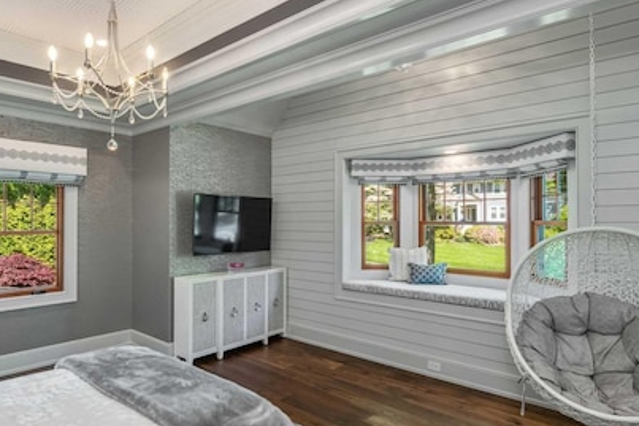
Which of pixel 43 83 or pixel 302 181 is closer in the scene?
pixel 43 83

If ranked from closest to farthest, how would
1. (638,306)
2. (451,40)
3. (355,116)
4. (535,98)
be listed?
1. (451,40)
2. (638,306)
3. (535,98)
4. (355,116)

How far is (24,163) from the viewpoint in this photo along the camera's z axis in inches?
138

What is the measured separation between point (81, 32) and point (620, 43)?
4.12 m

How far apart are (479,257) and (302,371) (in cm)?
225

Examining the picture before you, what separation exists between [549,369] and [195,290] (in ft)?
9.63

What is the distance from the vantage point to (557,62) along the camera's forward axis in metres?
3.59

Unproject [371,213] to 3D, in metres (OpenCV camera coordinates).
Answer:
(0.58, 0.01, 5.14)

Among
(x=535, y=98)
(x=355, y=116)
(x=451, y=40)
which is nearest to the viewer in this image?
(x=451, y=40)

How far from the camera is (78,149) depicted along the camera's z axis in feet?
12.9

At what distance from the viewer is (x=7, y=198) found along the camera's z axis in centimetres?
358

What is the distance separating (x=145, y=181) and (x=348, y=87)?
8.11ft

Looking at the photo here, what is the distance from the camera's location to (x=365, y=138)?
454 cm

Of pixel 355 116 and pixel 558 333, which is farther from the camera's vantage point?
pixel 355 116

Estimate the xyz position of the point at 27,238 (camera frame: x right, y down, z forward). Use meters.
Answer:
(-2.92, 0.25, 3.73)

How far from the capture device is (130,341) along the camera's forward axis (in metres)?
4.44

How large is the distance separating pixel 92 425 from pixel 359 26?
8.38 ft

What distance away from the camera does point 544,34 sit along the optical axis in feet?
11.9

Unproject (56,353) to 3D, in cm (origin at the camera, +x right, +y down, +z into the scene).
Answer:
(-268, 143, 381)

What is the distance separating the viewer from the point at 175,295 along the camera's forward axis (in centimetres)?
410

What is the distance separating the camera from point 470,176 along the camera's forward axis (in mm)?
4626

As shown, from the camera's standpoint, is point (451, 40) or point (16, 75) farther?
point (16, 75)

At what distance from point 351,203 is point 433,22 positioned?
2529mm
